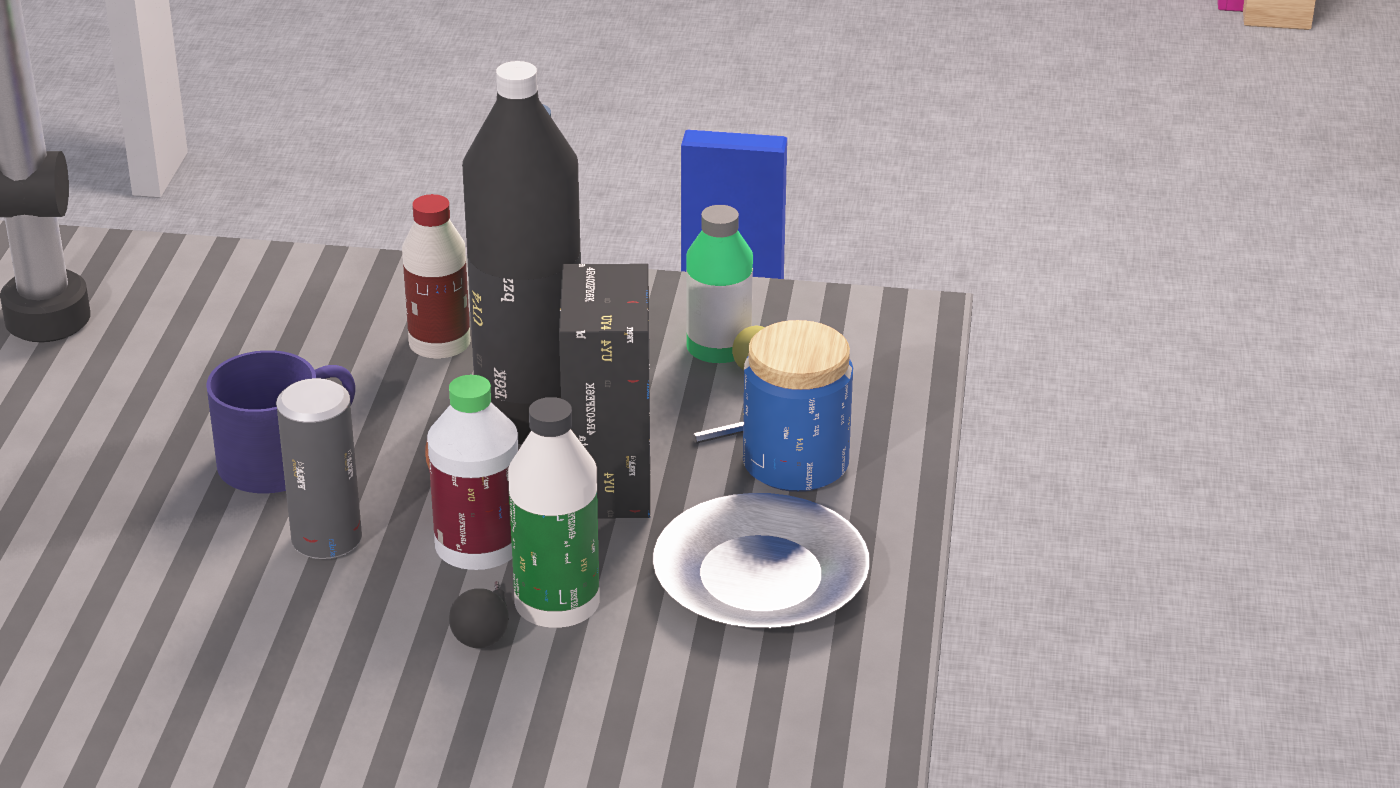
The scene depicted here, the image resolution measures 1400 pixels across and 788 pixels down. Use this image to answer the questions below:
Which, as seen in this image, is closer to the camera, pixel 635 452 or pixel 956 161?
pixel 635 452

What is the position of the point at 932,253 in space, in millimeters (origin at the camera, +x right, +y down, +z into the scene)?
(324, -196, 3654)

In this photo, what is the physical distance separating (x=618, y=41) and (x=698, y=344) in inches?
81.45

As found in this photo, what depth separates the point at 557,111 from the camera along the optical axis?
398.7cm

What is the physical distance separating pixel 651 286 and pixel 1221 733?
949 millimetres

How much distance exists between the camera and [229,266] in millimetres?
2305

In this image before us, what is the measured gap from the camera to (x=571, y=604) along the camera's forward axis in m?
1.892

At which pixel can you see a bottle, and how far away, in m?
(471, 477), 1.907 m

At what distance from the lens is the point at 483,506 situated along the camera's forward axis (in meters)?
1.924

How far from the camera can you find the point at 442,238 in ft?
6.999

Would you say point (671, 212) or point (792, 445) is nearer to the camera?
point (792, 445)

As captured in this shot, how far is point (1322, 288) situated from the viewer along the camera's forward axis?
11.753 feet

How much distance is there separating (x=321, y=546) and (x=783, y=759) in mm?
401

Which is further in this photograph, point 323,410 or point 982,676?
point 982,676

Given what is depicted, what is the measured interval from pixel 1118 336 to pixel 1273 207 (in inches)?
16.88

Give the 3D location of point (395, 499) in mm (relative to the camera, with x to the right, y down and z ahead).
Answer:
(-236, 82, 2027)

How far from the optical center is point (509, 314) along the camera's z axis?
2018 mm

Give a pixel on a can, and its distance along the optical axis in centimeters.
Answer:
(319, 468), 191.2 centimeters

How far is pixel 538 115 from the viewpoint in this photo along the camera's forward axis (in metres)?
1.955
